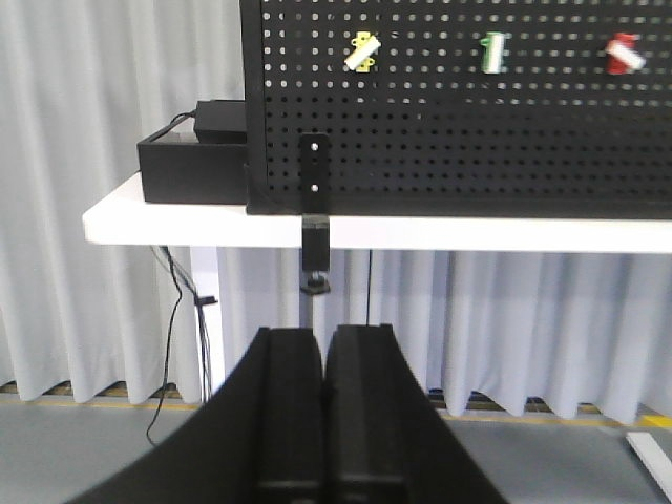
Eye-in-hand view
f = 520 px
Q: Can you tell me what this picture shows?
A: A dark gripper points toward a white table with a black perforated board holding a few small colourful objects, in front of pale hanging curtains.
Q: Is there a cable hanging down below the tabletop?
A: Yes, a dark one on the left.
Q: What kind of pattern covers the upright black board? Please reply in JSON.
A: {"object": "upright black board", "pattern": "rows of small holes"}
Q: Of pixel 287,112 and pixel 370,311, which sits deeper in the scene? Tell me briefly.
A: Pixel 370,311, by depth.
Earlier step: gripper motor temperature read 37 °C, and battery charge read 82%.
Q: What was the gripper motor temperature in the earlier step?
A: 37 °C
